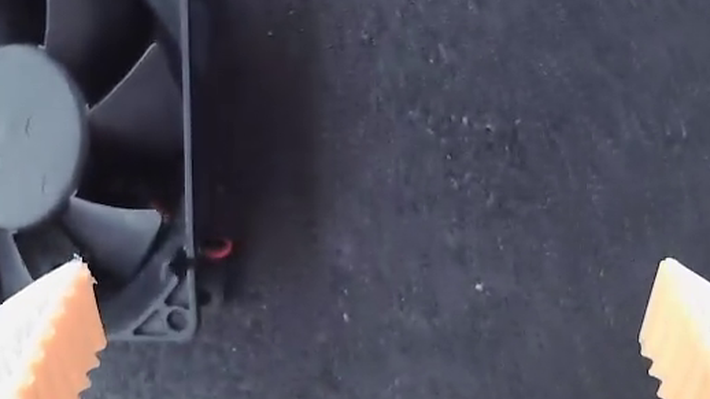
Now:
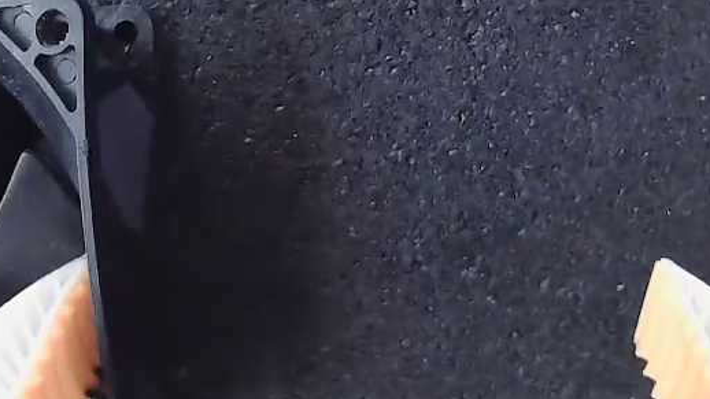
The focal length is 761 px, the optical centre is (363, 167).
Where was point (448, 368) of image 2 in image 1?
[407, 184]
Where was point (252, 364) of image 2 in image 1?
[271, 188]
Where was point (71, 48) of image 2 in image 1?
out of view
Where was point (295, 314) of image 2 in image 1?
[301, 149]
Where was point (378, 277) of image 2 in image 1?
[356, 120]
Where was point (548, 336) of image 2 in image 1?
[474, 160]
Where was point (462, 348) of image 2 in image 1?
[415, 169]
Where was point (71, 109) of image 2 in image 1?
out of view
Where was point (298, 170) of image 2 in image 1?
[302, 52]
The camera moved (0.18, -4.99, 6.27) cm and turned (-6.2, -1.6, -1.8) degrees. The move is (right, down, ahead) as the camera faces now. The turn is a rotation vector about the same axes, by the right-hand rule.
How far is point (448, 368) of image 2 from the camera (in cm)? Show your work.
In image 1: (407, 184)
Lens distortion: too large to triangulate
Estimated depth ≈ 12.5 cm
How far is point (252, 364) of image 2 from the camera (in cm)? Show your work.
In image 1: (271, 188)
Lens distortion: too large to triangulate
Estimated depth ≈ 12.7 cm
